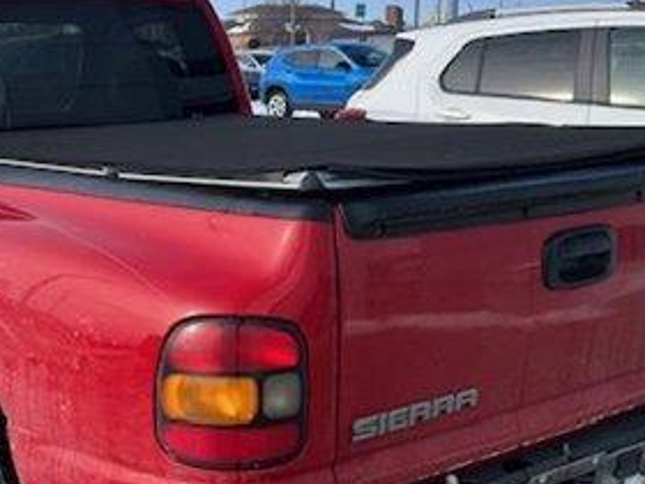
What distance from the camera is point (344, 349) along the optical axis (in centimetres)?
223

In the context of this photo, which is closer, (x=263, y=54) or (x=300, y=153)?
(x=300, y=153)

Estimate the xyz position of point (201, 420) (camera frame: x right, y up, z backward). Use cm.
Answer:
(-23, -34, -213)

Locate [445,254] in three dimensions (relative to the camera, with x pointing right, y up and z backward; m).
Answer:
(0.25, -0.03, -2.40)

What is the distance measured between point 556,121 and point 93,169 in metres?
4.93

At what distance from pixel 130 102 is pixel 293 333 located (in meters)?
2.61

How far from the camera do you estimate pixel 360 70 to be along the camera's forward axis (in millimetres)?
23770

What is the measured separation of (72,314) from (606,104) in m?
5.35

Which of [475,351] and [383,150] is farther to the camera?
[383,150]

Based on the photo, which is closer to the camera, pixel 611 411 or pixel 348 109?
pixel 611 411

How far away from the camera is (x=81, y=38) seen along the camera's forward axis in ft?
14.5

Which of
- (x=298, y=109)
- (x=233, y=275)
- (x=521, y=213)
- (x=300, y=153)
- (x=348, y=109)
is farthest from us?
(x=298, y=109)

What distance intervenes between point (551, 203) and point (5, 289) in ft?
4.07

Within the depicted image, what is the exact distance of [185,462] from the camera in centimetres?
215

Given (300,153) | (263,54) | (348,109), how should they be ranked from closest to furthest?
(300,153)
(348,109)
(263,54)

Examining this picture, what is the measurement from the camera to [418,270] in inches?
92.3

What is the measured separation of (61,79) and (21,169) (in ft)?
5.16

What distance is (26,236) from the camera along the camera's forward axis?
8.40ft

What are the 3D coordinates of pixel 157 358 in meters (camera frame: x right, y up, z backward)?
(-0.32, -0.22, -2.17)

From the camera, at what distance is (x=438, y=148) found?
10.1 ft

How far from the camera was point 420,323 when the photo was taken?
236cm

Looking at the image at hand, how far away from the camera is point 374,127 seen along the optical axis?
3992 mm

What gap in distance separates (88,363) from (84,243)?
29cm
